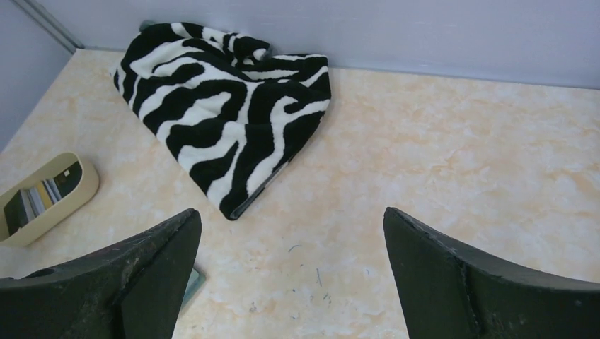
camera depth of point [286, 163]: 49.6 centimeters
d(point [252, 256], point [286, 163]): 15.3 centimeters
which farther point [50, 94] vs point [252, 256]: point [50, 94]
point [126, 124] distance from lens: 61.7 centimeters
